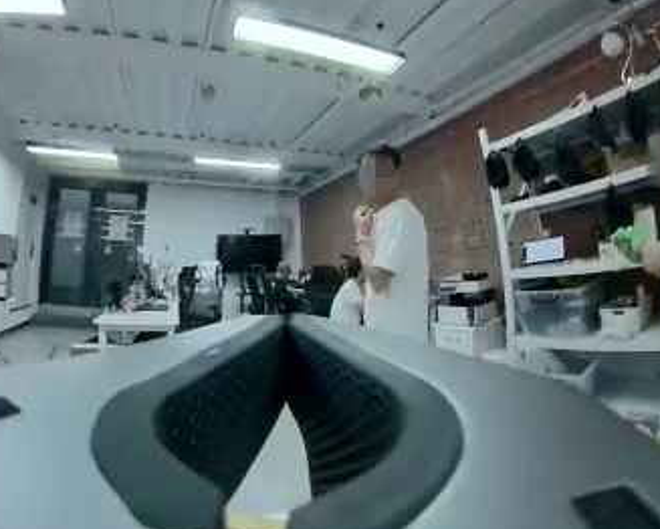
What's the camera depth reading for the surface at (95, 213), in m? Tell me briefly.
4.31 m.
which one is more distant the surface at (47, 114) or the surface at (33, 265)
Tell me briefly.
Probably the surface at (33, 265).
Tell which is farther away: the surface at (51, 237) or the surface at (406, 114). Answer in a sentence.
The surface at (51, 237) is deeper.
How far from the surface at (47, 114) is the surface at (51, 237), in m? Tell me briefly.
Estimated: 2.45 m.
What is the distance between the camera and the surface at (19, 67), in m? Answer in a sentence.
I'd estimate 1.56 m.
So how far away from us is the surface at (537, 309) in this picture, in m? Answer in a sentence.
Its depth is about 1.84 m.
